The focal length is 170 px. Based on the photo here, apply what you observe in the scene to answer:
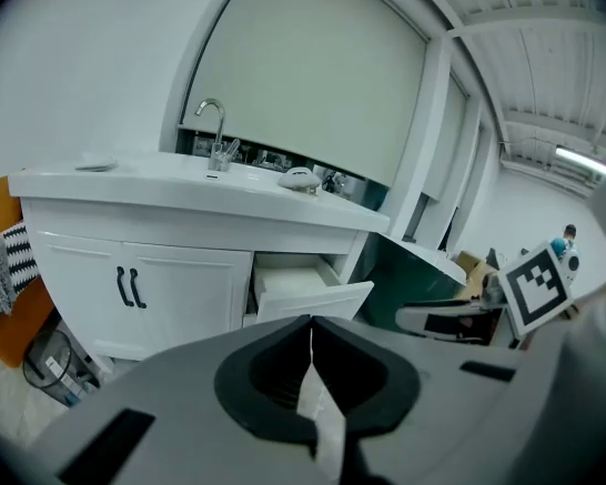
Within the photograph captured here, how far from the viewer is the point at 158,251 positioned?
0.981 ft

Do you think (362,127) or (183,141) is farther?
(362,127)

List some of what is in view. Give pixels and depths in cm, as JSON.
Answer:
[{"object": "drawer", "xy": [313, 294], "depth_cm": 33.6}]

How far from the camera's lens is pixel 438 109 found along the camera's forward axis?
3.117 ft

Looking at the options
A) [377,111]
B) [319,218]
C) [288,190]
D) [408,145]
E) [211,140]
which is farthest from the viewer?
[408,145]

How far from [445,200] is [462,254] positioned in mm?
1129

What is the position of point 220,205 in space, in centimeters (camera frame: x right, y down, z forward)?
(-14.8, -6.4, 27.9)

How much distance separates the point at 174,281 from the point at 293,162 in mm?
973

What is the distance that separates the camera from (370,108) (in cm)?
93.8

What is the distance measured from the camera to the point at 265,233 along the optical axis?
14.90 inches

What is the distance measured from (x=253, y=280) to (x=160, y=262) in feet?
0.762

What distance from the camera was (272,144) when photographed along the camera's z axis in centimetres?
86.8

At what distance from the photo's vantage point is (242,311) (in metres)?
0.463

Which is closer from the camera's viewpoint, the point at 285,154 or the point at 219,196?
the point at 219,196

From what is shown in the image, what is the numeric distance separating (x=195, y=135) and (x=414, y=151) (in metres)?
1.588

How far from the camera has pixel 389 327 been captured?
0.920 m

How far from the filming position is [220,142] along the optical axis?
56.0cm

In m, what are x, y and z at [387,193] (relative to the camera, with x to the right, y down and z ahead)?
(0.751, -0.429, 1.346)
